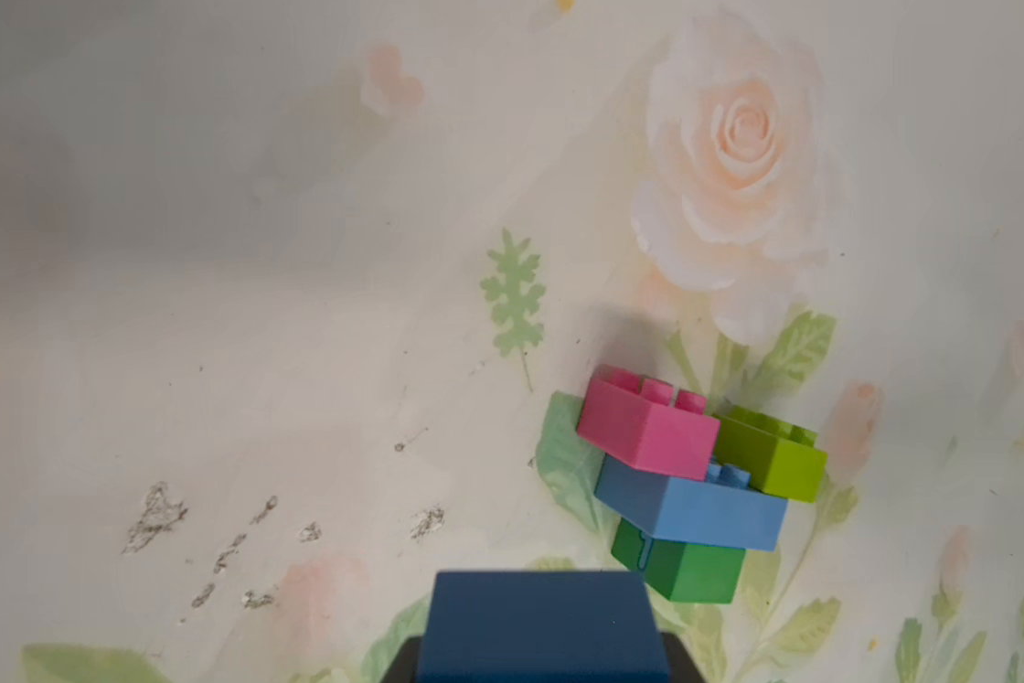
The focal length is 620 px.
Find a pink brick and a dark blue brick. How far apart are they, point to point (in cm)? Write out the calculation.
Pink brick: pixel (653, 427), depth ≈ 18.6 cm
Dark blue brick: pixel (543, 667), depth ≈ 8.0 cm
Gap across the image ≈ 3.5 cm
Depth gap = 18.6 − 8.0 = 10.6 cm
Total distance = √(gap across the image² + depth gap²) = √(3.5² + 10.6²) = 11.2 cm
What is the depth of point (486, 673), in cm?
7.9
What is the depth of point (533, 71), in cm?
18.2
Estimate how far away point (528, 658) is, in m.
0.081
